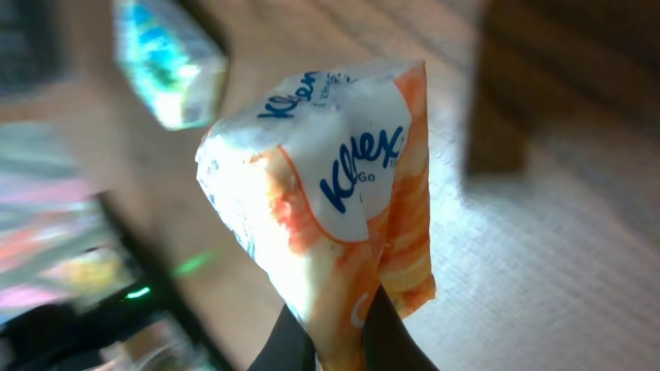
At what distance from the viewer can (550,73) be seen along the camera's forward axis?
9.5 centimetres

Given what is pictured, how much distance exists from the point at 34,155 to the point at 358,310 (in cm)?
98.2

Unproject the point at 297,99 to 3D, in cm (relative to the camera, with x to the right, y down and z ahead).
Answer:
(-0.7, -1.9, 7.4)

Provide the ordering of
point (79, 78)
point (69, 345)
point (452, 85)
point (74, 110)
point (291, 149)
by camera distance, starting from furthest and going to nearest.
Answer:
point (74, 110)
point (79, 78)
point (69, 345)
point (452, 85)
point (291, 149)

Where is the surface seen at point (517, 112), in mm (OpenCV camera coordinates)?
(60, -22, 104)

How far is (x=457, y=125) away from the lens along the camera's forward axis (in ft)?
0.387

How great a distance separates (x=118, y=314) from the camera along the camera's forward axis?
423 millimetres

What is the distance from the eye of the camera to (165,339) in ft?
1.459

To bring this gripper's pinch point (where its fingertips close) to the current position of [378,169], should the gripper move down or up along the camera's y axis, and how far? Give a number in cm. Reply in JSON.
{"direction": "up", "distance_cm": 3.8}

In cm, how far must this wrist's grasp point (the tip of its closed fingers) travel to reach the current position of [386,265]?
2.1

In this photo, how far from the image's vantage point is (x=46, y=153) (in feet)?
2.563

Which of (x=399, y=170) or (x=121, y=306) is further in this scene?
(x=121, y=306)

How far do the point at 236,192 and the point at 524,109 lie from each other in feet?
0.294

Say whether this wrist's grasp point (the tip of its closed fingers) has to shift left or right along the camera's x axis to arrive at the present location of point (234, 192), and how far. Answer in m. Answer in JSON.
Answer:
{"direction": "left", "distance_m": 0.019}

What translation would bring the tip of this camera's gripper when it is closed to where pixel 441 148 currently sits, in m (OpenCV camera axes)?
(0.043, -0.048, 0.030)

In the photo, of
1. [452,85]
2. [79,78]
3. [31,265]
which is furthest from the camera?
[31,265]

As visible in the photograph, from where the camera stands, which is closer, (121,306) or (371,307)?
(371,307)

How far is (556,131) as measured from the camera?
9.9cm

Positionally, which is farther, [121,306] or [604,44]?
[121,306]

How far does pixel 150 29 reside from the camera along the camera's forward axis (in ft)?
0.603

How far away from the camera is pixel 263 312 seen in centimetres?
28.9

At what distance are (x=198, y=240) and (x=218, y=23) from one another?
0.217m

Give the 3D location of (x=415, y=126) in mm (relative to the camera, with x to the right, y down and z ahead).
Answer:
(21, -14, 81)

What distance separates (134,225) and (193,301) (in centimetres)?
15.8

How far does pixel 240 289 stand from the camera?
30.4 cm

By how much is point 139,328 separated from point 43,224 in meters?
0.679
